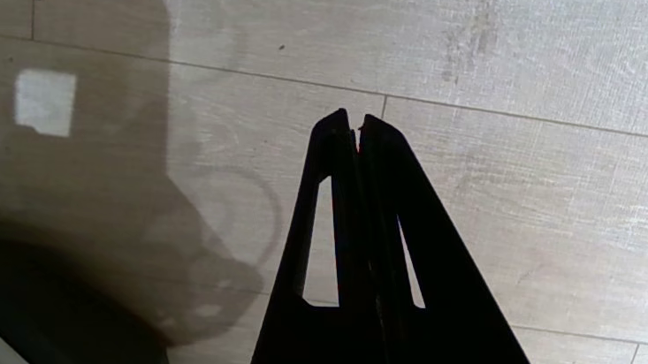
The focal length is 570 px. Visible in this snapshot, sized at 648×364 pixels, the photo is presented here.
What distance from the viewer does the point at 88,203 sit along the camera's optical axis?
1.612 ft

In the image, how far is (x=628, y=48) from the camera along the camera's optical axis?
46.0 cm

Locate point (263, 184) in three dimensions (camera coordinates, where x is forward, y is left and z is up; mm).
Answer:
(491, 54, -1)

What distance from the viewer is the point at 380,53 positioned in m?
0.456

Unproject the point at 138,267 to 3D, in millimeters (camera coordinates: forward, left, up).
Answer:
(514, 168, -76)

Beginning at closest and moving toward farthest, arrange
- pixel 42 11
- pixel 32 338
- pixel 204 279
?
pixel 32 338 < pixel 42 11 < pixel 204 279

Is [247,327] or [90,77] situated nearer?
[90,77]

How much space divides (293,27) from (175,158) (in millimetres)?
148

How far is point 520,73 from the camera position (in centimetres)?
46.4

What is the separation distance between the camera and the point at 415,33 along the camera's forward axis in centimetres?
45.1

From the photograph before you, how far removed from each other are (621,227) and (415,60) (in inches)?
9.56

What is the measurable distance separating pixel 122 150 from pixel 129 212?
56 millimetres

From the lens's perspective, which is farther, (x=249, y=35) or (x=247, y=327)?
(x=247, y=327)

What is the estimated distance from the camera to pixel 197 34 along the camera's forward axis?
44.6 centimetres

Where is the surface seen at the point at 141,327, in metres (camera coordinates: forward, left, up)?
(0.534, 0.171, -0.134)

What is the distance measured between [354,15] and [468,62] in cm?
10.0

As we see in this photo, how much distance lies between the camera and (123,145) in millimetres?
474

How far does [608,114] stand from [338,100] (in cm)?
22.7

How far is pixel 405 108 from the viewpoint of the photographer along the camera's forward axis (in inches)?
18.51

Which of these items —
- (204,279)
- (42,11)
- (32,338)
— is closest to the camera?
(32,338)

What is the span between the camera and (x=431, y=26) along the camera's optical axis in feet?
1.475

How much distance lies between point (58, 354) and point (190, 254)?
0.181m
